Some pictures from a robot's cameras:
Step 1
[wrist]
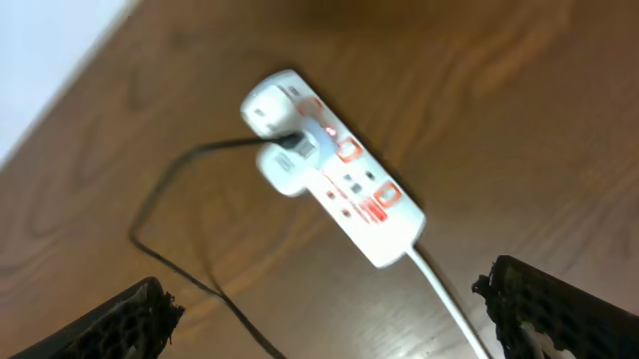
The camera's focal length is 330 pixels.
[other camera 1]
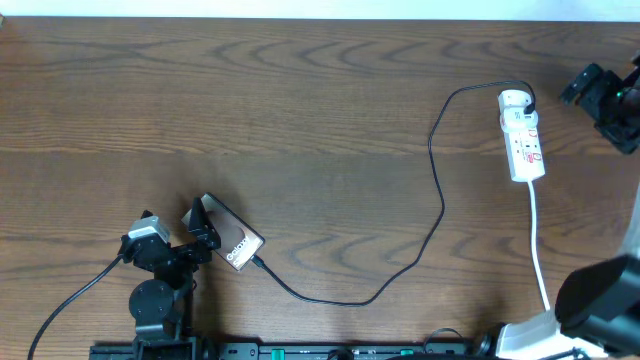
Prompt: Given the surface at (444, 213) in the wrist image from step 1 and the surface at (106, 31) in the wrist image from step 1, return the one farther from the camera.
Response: surface at (106, 31) in the wrist image from step 1

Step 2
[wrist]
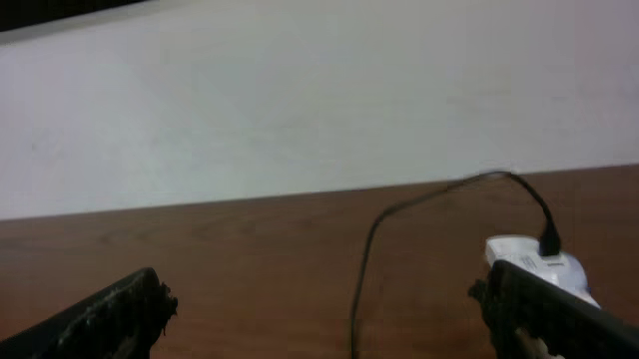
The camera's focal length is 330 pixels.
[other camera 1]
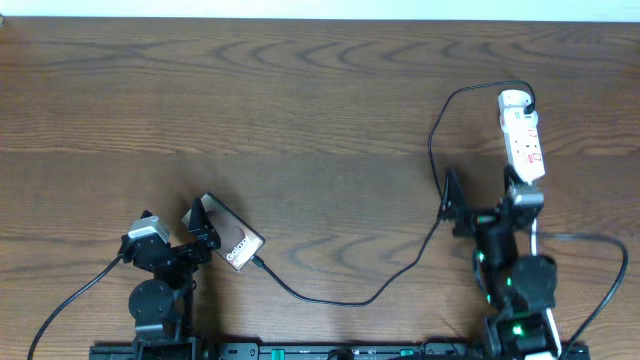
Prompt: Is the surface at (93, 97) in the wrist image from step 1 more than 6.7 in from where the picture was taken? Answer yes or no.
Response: Yes.

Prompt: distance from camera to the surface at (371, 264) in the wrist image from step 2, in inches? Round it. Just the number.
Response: 16

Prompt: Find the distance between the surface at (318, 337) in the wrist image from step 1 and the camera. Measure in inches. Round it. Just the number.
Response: 13

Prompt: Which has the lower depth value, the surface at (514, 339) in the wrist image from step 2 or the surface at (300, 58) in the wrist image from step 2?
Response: surface at (514, 339) in the wrist image from step 2

